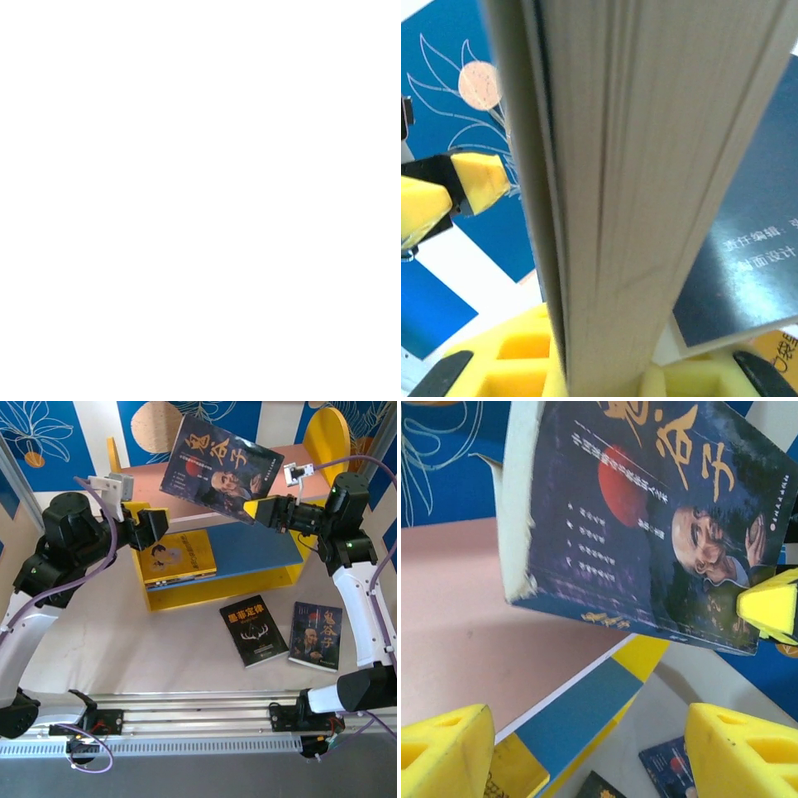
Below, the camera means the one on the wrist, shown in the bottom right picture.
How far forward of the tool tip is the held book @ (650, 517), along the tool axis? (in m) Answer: 0.092
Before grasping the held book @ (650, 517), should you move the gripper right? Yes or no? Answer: yes
